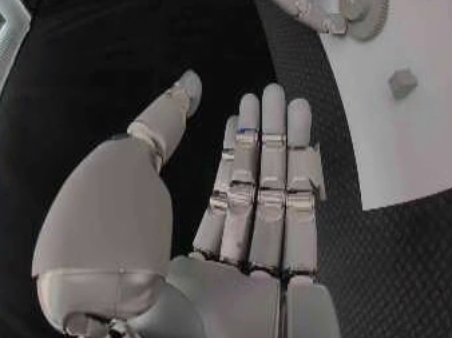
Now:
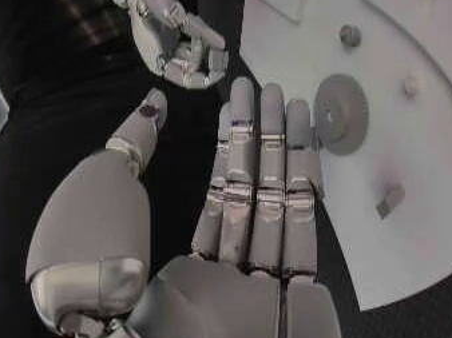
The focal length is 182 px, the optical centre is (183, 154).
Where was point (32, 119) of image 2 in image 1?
[55, 26]
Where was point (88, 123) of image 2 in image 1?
[113, 23]
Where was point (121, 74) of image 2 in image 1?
out of view
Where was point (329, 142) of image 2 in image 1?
[350, 23]
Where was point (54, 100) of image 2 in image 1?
[76, 5]
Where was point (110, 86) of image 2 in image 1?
out of view
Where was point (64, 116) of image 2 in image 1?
[88, 19]
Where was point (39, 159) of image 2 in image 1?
[63, 62]
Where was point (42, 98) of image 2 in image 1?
[63, 5]
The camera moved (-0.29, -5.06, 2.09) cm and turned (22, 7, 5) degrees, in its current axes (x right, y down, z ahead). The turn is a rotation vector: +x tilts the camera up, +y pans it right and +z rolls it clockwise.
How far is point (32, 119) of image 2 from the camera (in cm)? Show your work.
Match in image 1: (55, 26)
Lens distortion: too large to triangulate
Estimated depth ≈ 115.6 cm
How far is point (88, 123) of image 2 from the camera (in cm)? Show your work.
Match in image 1: (113, 23)
Lens distortion: too large to triangulate
Estimated depth ≈ 106.1 cm
